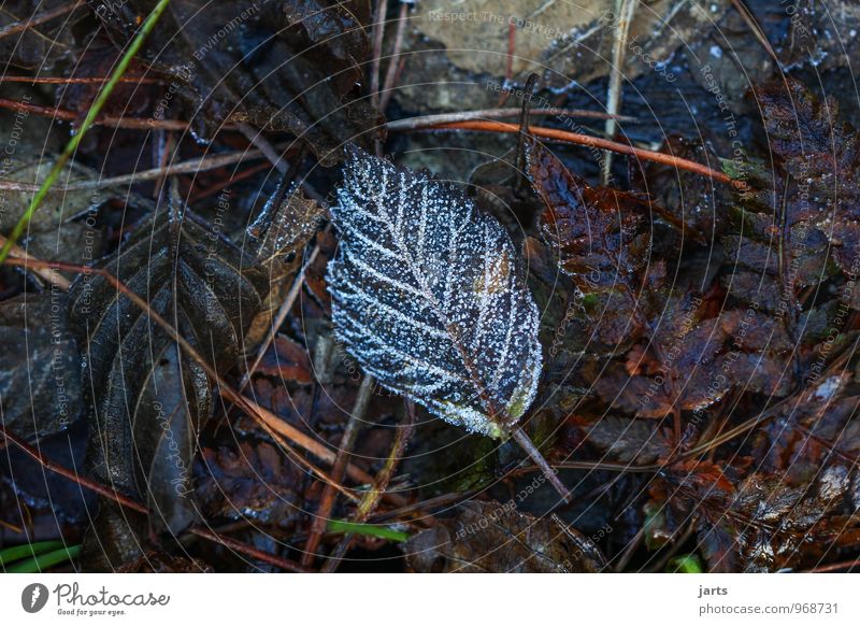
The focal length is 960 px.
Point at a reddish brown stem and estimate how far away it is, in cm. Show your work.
Location: (595, 143)
Opposite edges: (431, 126), (743, 184)
Size in pixels = sqrt((743 - 431)^2 + (184 - 126)^2) = 317 px
Real size ≈ 7.2 cm
Distance = focal length * real size / size in pixels = 960 * 7.2 / 317 = 21.8 cm
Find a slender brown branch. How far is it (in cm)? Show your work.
Location: (280, 316)
Opposite edges: (240, 392), (318, 244)
Size in pixels = sqrt((318 - 240)^2 + (392 - 244)^2) = 167 px
Real size ≈ 3.7 cm
Distance = focal length * real size / size in pixels = 960 * 3.7 / 167 = 21.3 cm
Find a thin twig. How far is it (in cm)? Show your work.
Location: (495, 115)
Opposite edges: (385, 126), (634, 117)
Size in pixels = sqrt((634 - 385)^2 + (126 - 117)^2) = 249 px
Real size ≈ 5.6 cm
Distance = focal length * real size / size in pixels = 960 * 5.6 / 249 = 21.6 cm
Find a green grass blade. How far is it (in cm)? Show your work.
Location: (367, 530)
Opposite edges: (328, 524), (409, 537)
Size in pixels = sqrt((409 - 328)^2 + (537 - 524)^2) = 82 px
Real size ≈ 1.8 cm
Distance = focal length * real size / size in pixels = 960 * 1.8 / 82 = 21.1 cm
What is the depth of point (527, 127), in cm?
21.3
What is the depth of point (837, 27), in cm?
22.1
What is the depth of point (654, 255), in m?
0.21
